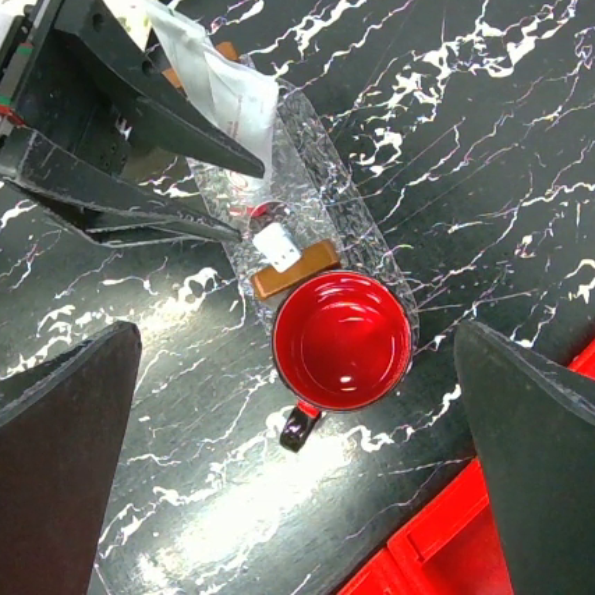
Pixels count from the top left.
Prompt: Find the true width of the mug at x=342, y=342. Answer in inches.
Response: approximately 3.4 in

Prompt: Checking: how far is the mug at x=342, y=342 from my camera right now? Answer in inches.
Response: approximately 14.8 in

